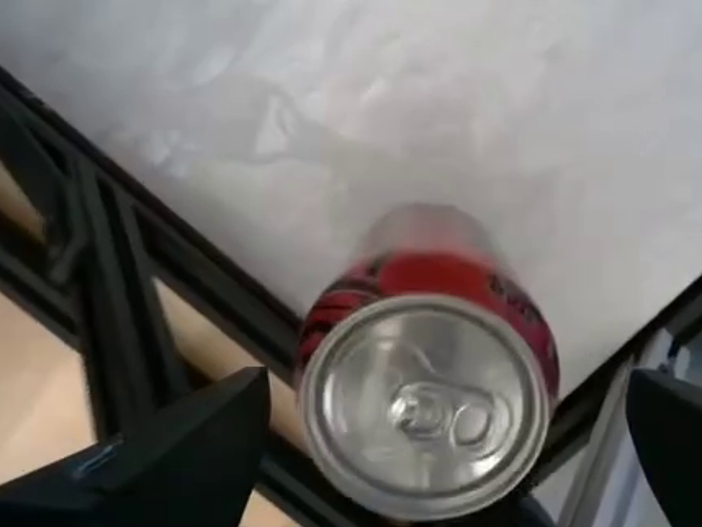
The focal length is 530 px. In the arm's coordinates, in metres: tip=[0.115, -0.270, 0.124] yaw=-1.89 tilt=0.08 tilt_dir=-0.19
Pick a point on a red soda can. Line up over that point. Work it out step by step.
Red soda can: at (429, 395)
Going straight down, the gripper lands at: (428, 369)
Offset right in the picture ~ 0.000 m
Offset up in the picture ~ -0.007 m
Picture right, in the arm's axes = (cos(yaw), sin(yaw)) = (cos(-1.89), sin(-1.89)) = (-0.314, -0.949)
Picture up, in the arm's axes = (-sin(yaw), cos(yaw)) = (0.949, -0.314)
Move = offset right * picture right + offset up * picture up = 0.000 * (-0.314, -0.949) + (-0.007) * (0.949, -0.314) = (-0.007, 0.002) m
Goal = tip + move = (0.115, -0.270) + (-0.007, 0.002) = (0.108, -0.268) m
Length of the move = sqrt((-0.007)**2 + 0.002**2) = 0.007 m
Lined up before the move (within 0.02 m)? 0.007 < 0.02, so yes
